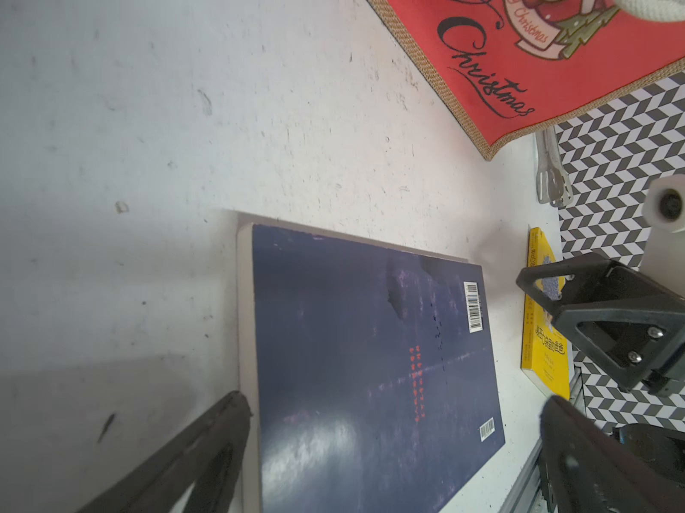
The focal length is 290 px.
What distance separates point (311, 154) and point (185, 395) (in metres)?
0.122

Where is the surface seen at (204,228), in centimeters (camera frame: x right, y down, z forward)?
(-5.4, -1.0, 11.9)

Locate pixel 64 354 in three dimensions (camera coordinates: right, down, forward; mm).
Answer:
(-77, 26, 86)

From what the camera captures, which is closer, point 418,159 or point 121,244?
point 121,244

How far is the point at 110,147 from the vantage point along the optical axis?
0.337 ft

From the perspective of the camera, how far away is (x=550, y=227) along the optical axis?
0.542m

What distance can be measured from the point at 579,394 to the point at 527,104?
25.53 inches

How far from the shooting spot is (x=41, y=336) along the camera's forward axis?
0.274 ft

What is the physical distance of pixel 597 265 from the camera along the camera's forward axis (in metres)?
0.223

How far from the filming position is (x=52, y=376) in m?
0.083

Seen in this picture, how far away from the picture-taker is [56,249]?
0.292 ft

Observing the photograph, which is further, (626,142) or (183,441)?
(626,142)

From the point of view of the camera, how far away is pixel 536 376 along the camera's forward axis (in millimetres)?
345

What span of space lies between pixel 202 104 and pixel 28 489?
0.127 m

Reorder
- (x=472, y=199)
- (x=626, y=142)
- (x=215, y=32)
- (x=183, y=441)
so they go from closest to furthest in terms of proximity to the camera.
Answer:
(x=183, y=441)
(x=215, y=32)
(x=472, y=199)
(x=626, y=142)

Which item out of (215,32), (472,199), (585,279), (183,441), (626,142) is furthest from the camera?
(626,142)

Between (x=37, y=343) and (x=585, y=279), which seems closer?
(x=37, y=343)

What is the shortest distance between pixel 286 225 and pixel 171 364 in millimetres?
71

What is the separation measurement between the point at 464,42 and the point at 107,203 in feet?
0.827

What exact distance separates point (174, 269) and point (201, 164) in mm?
42

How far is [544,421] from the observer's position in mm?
85

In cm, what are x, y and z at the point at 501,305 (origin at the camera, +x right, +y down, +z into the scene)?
(18.8, 5.4, 32.4)

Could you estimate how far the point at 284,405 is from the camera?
0.110 m
